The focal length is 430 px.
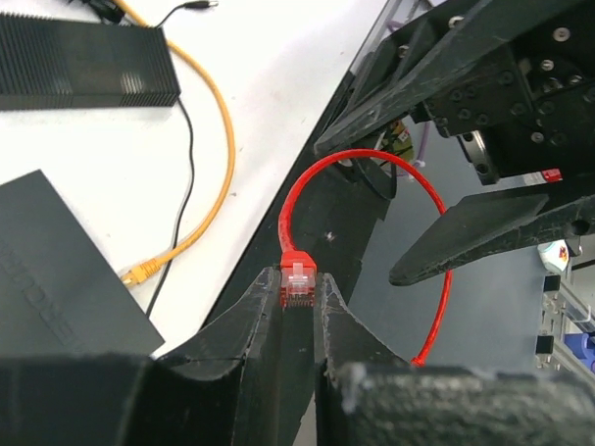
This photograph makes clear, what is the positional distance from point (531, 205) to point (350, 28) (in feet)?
1.587

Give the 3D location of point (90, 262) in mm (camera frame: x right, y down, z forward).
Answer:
(-151, 29, 315)

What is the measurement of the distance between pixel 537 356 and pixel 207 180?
0.596m

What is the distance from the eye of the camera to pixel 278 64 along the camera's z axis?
497mm

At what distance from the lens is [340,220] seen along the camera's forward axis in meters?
0.490

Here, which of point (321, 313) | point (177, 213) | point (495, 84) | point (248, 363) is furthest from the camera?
point (177, 213)

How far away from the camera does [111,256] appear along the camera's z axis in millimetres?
348

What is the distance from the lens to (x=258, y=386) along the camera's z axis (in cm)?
6.5

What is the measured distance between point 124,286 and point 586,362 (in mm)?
811

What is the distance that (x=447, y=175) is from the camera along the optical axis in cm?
63.2

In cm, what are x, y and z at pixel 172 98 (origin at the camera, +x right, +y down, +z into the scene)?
(-11.4, -11.3, 39.3)

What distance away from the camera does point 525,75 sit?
181 mm

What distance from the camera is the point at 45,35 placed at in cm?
33.4

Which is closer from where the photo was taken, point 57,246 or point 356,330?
point 356,330

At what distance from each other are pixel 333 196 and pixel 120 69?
25.2 cm

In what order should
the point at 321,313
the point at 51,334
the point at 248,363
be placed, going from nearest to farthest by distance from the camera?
1. the point at 248,363
2. the point at 321,313
3. the point at 51,334

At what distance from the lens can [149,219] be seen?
14.67 inches

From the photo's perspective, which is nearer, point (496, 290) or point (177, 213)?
point (177, 213)

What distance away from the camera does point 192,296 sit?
378 mm

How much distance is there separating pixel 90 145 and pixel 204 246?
127 millimetres

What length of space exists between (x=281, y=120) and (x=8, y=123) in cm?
25.6

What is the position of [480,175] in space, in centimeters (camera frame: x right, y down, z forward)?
(9.8, -2.5, 22.4)

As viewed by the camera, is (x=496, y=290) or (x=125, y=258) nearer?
(x=125, y=258)
